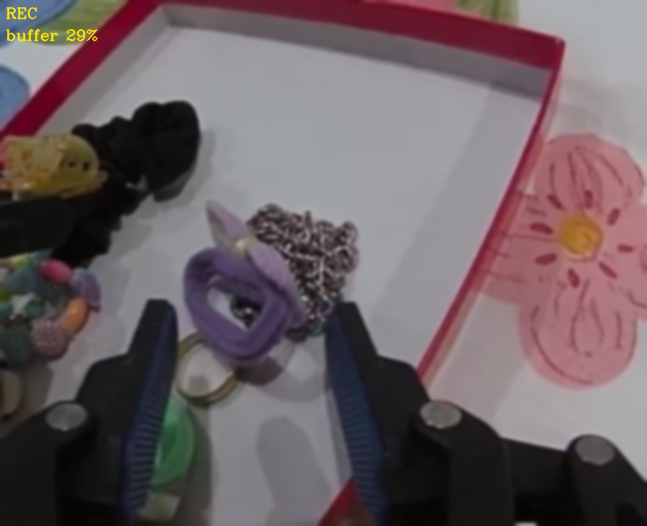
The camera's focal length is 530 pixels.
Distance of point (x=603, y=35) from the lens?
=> ~0.175 metres
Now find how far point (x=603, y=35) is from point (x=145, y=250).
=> ~0.196 metres
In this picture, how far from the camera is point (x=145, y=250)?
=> ~0.190 metres
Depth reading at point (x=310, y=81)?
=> ~0.210 metres
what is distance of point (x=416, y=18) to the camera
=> ~0.183 metres
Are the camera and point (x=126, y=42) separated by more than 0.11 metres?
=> yes
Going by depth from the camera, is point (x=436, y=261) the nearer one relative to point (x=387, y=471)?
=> no
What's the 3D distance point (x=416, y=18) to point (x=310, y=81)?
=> ~0.052 metres
